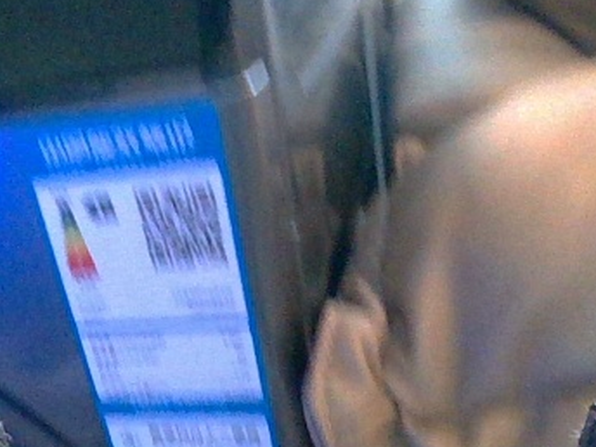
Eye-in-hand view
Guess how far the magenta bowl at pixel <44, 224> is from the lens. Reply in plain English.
I can't find the magenta bowl in this picture.
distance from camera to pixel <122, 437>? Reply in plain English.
About 0.257 metres from the camera.
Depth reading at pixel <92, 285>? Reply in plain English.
Maybe 0.229 metres.
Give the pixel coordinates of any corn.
No corn in view, so I can't say.
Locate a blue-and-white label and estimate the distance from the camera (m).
<161, 307>, 0.229 metres
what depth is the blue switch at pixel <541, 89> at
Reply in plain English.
I can't spot any blue switch.
